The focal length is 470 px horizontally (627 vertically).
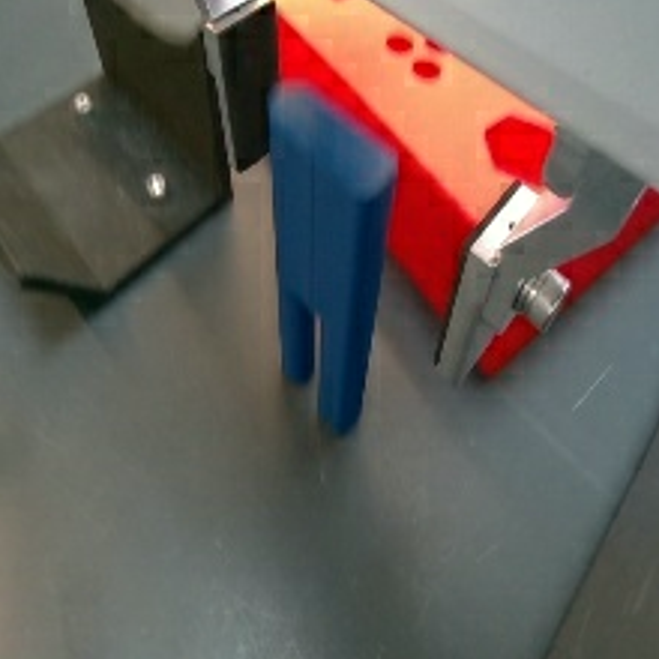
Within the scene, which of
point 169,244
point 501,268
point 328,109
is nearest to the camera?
point 501,268

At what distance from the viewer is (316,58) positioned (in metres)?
0.234

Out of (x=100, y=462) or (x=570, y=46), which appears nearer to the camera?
(x=570, y=46)

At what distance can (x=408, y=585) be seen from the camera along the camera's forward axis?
0.170 metres

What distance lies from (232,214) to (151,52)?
0.071m

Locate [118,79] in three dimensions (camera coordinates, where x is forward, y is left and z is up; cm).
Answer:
(27.7, 12.7, 11.3)

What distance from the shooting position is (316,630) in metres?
0.163

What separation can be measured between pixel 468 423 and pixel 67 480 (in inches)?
6.48

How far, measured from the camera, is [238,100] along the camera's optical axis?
13.6 centimetres

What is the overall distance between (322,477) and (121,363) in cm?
9.7

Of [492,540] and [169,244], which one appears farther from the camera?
[169,244]

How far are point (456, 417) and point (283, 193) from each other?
0.359 ft

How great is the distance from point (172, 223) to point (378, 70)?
117 millimetres

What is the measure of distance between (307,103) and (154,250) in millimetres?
128

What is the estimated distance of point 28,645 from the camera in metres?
0.157

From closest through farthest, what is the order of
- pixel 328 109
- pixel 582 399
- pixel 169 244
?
pixel 328 109
pixel 582 399
pixel 169 244

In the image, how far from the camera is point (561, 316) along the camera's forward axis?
0.744ft

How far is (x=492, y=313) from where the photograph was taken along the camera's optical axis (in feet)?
0.377

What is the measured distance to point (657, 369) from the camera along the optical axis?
21.5cm

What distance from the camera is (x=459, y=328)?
0.123 m

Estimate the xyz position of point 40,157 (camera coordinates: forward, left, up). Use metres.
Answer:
(0.253, 0.160, 0.071)

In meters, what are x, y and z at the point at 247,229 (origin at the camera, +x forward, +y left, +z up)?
(0.245, 0.043, 0.039)
